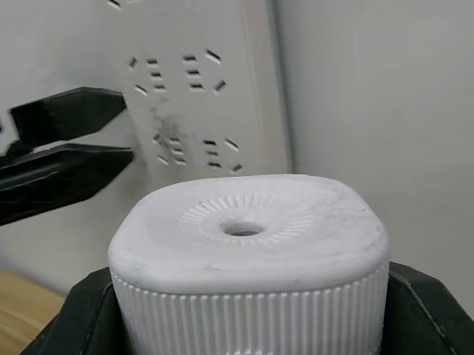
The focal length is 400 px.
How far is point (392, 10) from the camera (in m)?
0.15
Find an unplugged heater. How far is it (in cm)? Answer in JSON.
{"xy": [246, 302], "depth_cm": 6.5}
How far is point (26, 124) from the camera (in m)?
0.25
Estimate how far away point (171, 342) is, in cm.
7.0
